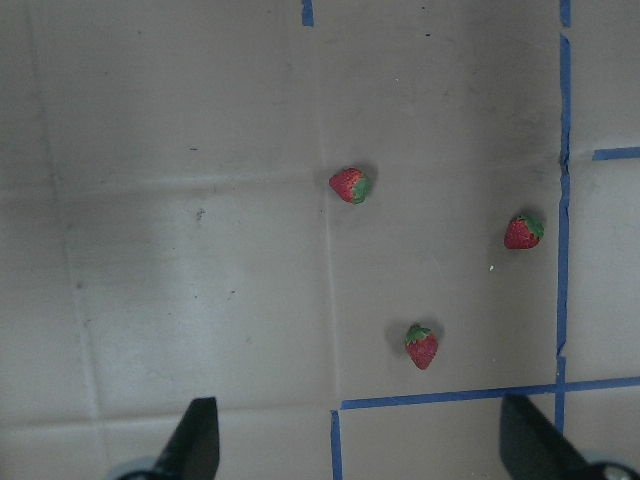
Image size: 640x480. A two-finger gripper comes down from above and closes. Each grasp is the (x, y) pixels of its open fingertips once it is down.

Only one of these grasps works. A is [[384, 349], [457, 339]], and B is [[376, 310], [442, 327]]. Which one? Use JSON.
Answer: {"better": "A", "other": "slips"}

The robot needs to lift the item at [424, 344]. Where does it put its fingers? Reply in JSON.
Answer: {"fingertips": [[397, 333], [439, 356]]}

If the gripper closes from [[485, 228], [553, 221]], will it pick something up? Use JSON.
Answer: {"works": true}

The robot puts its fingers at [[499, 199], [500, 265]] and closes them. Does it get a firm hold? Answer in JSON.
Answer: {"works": false, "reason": "slips"}

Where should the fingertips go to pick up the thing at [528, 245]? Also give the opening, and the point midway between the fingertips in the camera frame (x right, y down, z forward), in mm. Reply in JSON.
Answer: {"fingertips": [[508, 259], [529, 205]], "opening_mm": 55, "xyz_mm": [190, -7, 449]}

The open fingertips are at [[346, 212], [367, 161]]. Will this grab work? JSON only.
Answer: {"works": true}

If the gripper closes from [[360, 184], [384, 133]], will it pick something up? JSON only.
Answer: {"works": false, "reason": "finger_hits_object"}

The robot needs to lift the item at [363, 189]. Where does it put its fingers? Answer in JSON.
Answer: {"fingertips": [[338, 209], [362, 159]]}

